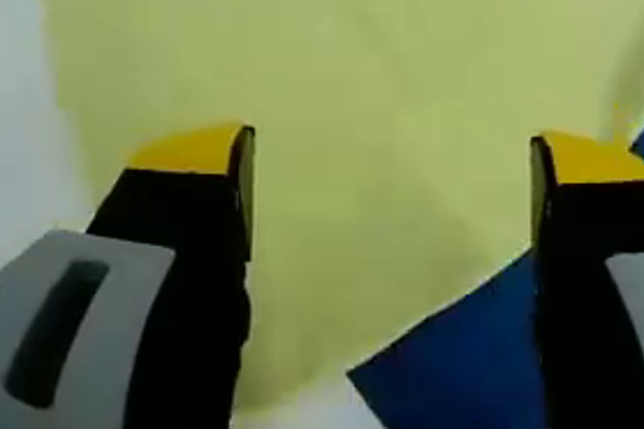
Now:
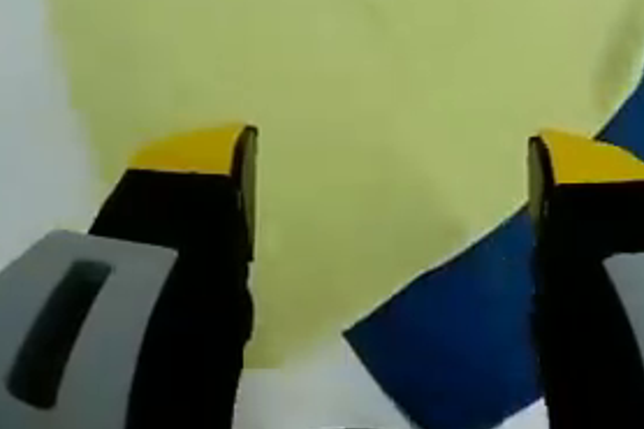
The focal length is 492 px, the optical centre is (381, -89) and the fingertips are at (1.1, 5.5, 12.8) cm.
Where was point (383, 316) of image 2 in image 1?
[390, 357]
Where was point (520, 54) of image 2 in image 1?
[531, 79]
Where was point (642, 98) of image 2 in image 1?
out of view
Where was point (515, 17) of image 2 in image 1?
[526, 41]
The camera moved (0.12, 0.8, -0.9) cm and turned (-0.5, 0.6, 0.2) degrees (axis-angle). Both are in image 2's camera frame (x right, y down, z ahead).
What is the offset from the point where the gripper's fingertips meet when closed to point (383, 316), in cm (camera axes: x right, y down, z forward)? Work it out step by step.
In image 1: (390, 357)
Lens distortion: too large to triangulate
Depth ~ 11.6 cm
Right of the camera ~ 0.1 cm
Down from the camera ~ 12.8 cm
From the fingertips = (right, down, depth) - fingertips = (0.1, 12.8, 11.6) - (1.1, 5.5, 12.8) = (-1.0, 7.3, -1.2) cm
If I closed now, would that point be between the fingertips? no
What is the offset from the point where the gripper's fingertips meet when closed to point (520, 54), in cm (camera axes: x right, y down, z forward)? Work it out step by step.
In image 1: (531, 79)
Lens distortion: too large to triangulate
Depth ~ 20.4 cm
Right of the camera ~ 6.1 cm
Down from the camera ~ 6.3 cm
From the fingertips = (right, down, depth) - fingertips = (6.1, 6.3, 20.4) - (1.1, 5.5, 12.8) = (5.0, 0.8, 7.6) cm
If I closed now, would that point be between the fingertips? no
